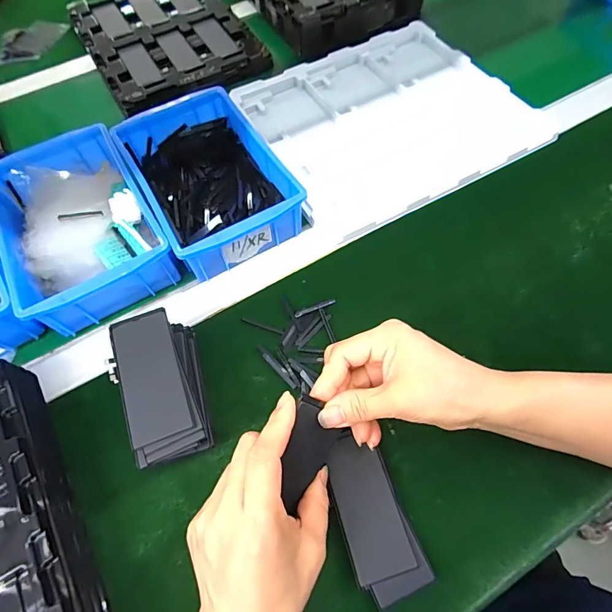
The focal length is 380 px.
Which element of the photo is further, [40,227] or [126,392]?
[40,227]

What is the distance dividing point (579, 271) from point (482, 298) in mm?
101

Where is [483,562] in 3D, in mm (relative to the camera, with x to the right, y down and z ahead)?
(126, 181, 272)

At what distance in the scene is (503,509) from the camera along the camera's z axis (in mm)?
287

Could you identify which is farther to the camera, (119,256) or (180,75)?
(180,75)

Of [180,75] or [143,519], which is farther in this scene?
[180,75]

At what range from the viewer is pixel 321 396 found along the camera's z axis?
0.843ft

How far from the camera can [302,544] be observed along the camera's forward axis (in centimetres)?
23.0

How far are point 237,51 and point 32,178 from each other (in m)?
0.332

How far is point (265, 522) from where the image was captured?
20.7 centimetres

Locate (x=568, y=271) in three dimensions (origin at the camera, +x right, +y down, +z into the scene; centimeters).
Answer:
(26.0, -3.4, 38.0)

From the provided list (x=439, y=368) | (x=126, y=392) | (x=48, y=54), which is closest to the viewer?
(x=439, y=368)

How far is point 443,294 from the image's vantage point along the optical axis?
38.2 centimetres

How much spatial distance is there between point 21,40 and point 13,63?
0.173 feet

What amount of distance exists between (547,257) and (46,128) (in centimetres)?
100.9

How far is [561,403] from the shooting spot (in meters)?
0.245

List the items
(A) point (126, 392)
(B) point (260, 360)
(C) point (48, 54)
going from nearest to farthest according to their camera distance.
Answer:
(A) point (126, 392)
(B) point (260, 360)
(C) point (48, 54)

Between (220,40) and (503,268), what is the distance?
50.9 centimetres

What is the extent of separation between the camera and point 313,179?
0.445 metres

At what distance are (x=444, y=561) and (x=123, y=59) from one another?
694mm

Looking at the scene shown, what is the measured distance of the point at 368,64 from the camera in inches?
21.53

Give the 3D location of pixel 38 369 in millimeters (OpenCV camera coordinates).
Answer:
(-248, 59, 356)

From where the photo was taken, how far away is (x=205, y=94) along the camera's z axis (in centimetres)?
43.6
